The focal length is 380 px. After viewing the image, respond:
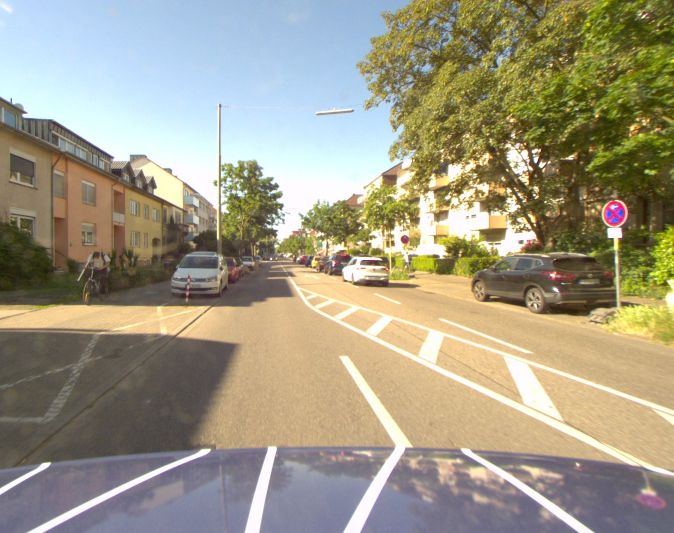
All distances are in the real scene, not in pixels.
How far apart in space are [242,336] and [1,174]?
58.6ft

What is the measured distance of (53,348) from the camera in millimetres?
5985

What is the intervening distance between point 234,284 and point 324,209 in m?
34.5

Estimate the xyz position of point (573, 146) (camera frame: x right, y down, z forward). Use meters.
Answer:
(5.05, -2.66, 9.28)

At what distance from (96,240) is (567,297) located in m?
28.4

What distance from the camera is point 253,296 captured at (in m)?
14.8

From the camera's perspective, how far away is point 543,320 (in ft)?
35.8

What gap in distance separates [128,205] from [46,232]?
41.1 ft

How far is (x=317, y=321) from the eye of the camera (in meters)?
9.33

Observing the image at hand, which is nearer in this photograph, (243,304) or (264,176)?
(243,304)

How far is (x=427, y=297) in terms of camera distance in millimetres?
15616

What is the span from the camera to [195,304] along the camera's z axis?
12.0 m

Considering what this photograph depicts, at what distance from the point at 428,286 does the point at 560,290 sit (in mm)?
10396

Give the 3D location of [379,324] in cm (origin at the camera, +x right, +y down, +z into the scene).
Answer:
(90, 133, 908)

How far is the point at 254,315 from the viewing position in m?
10.2

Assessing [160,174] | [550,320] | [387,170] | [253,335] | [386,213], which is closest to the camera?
[253,335]

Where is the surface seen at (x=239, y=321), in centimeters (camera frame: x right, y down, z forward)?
(-252, 139, 924)

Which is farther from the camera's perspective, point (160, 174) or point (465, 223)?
point (160, 174)

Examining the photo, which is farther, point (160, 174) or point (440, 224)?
point (160, 174)

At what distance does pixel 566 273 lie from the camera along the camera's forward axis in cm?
1068

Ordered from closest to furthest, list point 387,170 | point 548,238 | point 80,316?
point 80,316, point 548,238, point 387,170

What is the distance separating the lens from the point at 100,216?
2629 cm

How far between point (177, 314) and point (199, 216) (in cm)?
5098
